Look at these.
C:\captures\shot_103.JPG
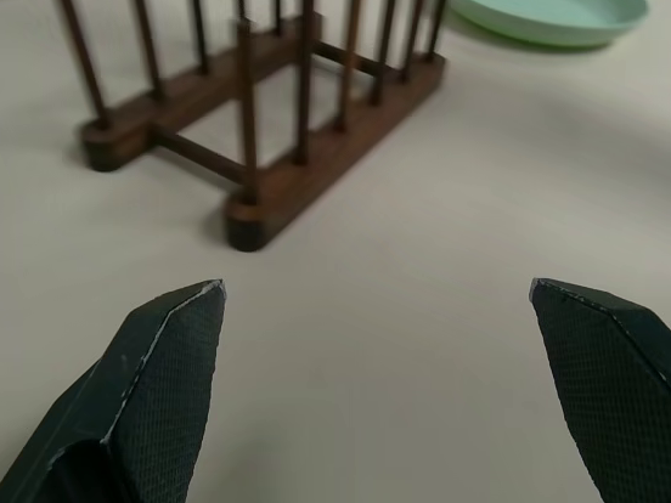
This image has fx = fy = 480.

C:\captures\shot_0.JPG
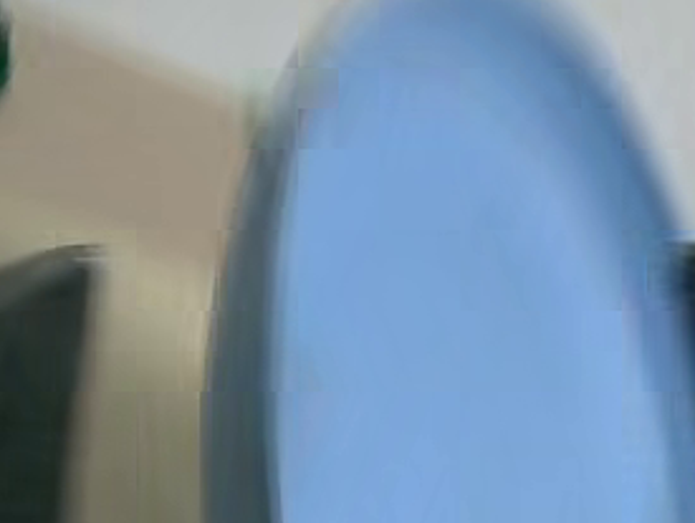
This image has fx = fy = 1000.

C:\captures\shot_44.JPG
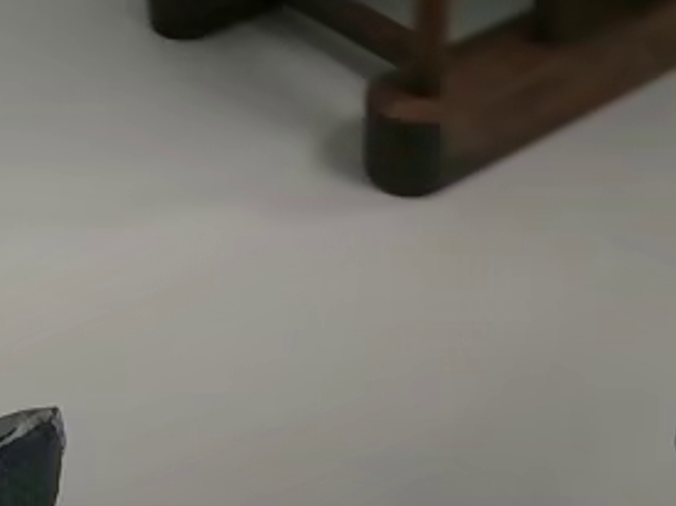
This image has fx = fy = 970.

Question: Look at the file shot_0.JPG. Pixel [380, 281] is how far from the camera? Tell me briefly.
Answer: The camera is 17.1 centimetres from pixel [380, 281].

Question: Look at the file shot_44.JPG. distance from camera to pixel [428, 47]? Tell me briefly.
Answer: Somewhere near 21.2 centimetres.

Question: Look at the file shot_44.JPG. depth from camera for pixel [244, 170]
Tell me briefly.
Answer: Around 22.1 centimetres.

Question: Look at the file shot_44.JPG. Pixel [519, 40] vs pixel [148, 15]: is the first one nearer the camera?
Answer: yes

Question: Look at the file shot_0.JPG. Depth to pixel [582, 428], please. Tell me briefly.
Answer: Pixel [582, 428] sits about 22.9 centimetres away.

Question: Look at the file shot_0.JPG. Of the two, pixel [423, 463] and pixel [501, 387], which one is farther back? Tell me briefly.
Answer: Pixel [501, 387] is further away.

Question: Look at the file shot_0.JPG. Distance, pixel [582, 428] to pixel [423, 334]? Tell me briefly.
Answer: 6.7 centimetres

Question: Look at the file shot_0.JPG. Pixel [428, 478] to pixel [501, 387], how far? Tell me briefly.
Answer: My estimate is 3.9 centimetres.

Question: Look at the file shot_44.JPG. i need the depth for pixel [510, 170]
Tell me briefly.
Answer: I'd say 22.2 centimetres.

